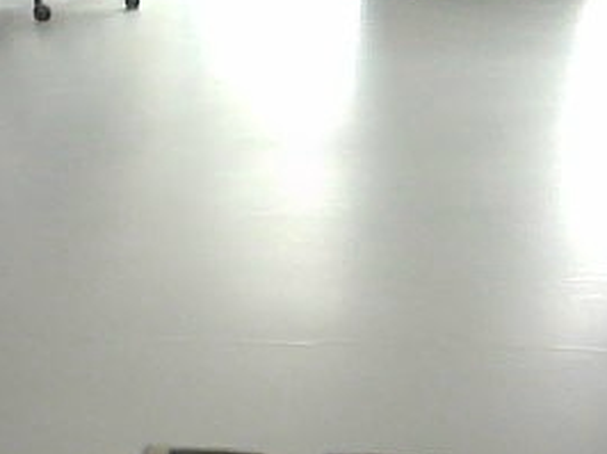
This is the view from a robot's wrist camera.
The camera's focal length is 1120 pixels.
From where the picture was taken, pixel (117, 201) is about 264.3 cm away.
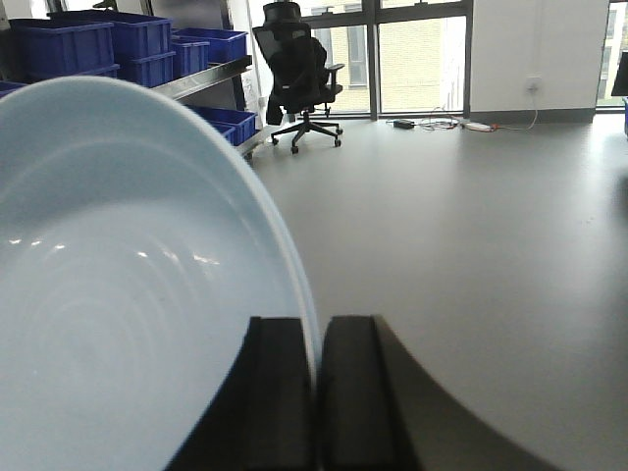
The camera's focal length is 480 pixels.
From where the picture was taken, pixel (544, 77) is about 352.0 cm away.
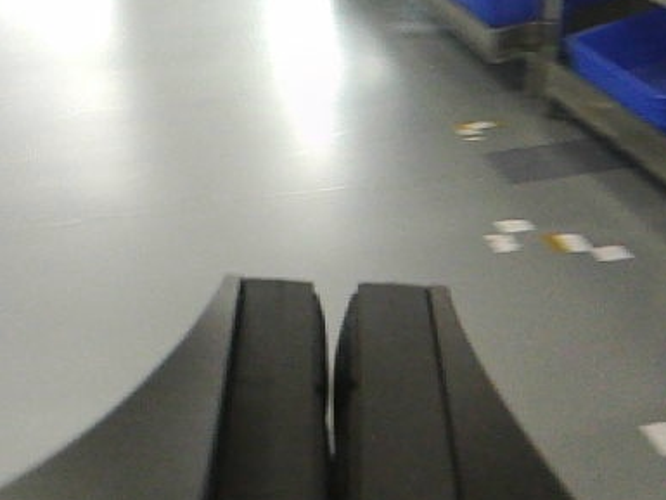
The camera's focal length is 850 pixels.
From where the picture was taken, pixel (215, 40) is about 294.6 cm away.
